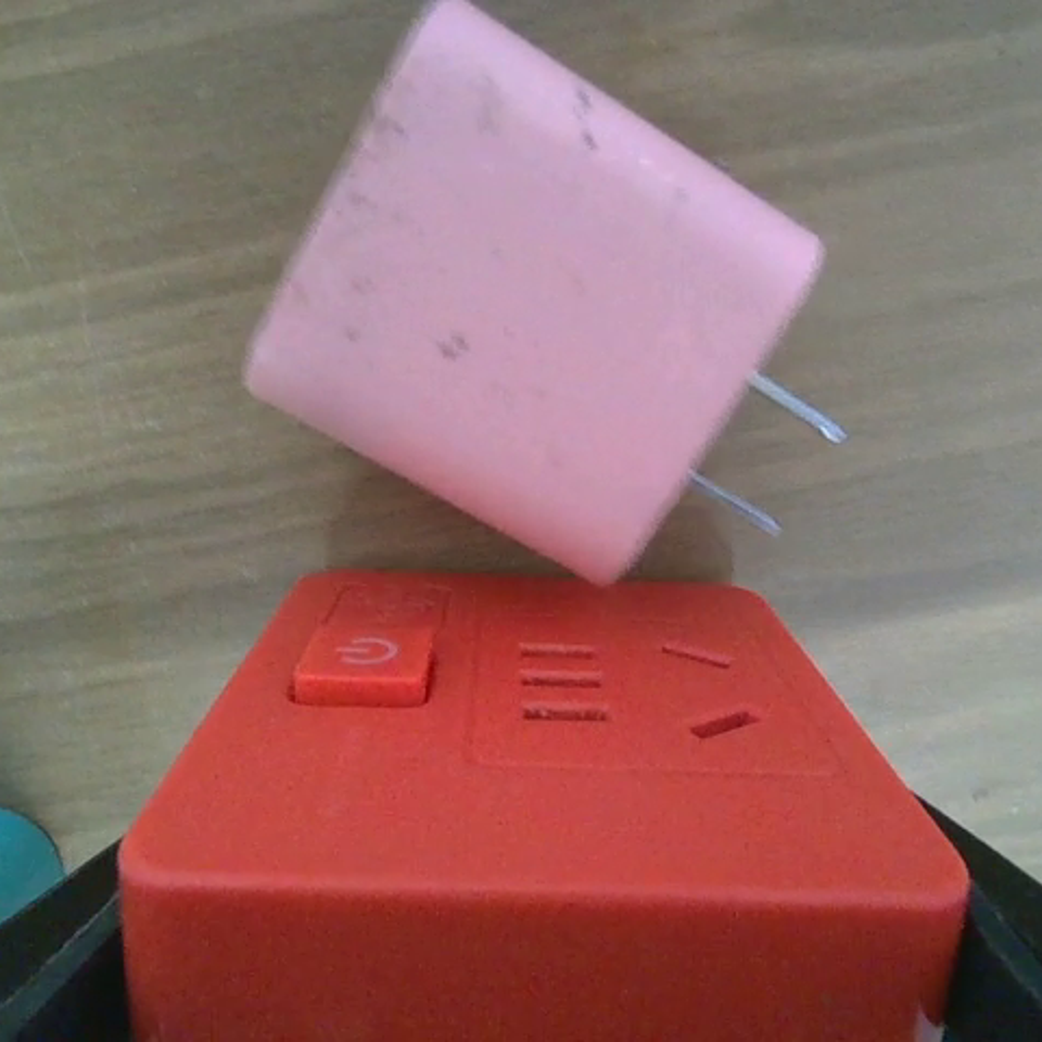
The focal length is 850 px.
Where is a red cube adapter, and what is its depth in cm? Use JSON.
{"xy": [476, 808], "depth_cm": 6.5}
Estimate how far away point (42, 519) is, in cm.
10.9
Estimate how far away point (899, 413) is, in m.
0.11
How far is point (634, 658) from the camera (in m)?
0.09
